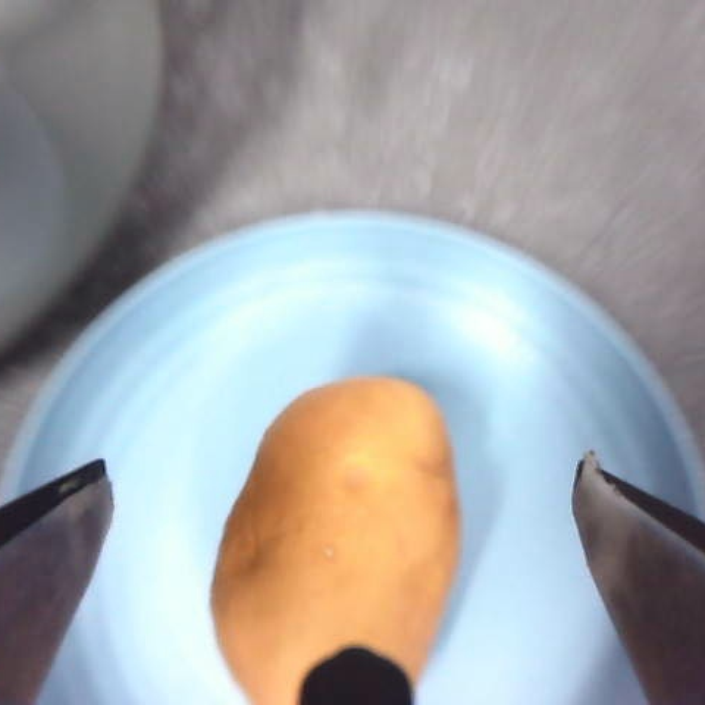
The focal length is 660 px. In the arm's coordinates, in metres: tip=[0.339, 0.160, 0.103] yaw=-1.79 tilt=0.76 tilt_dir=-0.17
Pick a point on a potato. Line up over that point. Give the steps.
Potato: at (338, 551)
Going straight down, the gripper lands at: (348, 499)
Offset right in the picture ≈ -0.002 m
Offset up in the picture ≈ -0.012 m
Picture right, in the arm's axes = (cos(yaw), sin(yaw)) = (cos(-1.79), sin(-1.79)) = (-0.217, -0.976)
Picture up, in the arm's axes = (-sin(yaw), cos(yaw)) = (0.976, -0.217)
Move = offset right * picture right + offset up * picture up = -0.002 * (-0.217, -0.976) + (-0.012) * (0.976, -0.217) = (-0.011, 0.005) m
New position = tip + move = (0.339, 0.160) + (-0.011, 0.005) = (0.328, 0.165) m
Distance to move = sqrt((-0.011)^2 + 0.005^2) = 0.012 m
Lined up to begin with (within 0.02 m)? 0.012 < 0.02, so yes
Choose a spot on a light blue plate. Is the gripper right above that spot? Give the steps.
Light blue plate: at (301, 301)
Going straight down, the gripper lands at: (348, 499)
Offset right in the picture ≈ -0.018 m
Offset up in the picture ≈ 0.075 m
Picture right, in the arm's axes = (cos(yaw), sin(yaw)) = (cos(-1.79), sin(-1.79)) = (-0.217, -0.976)
Picture up, in the arm's axes = (-sin(yaw), cos(yaw)) = (0.976, -0.217)
Move = offset right * picture right + offset up * picture up = -0.018 * (-0.217, -0.976) + 0.075 * (0.976, -0.217) = (0.077, 0.001) m
New position = tip + move = (0.339, 0.160) + (0.077, 0.001) = (0.416, 0.161) m
Distance to move = sqrt(0.077^2 + 0.001^2) = 0.077 m
Lined up (within 0.02 m)? 0.077 >= 0.02, so no
